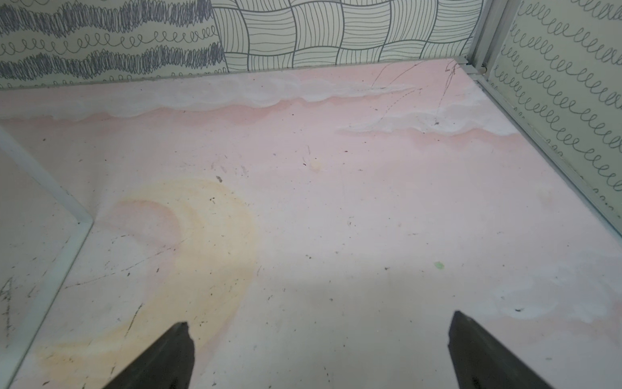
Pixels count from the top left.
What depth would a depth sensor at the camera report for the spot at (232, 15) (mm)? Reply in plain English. I'd say 355 mm.
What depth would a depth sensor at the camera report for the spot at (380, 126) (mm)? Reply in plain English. I'd say 293 mm.
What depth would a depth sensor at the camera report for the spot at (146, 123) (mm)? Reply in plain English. I'd say 308 mm.
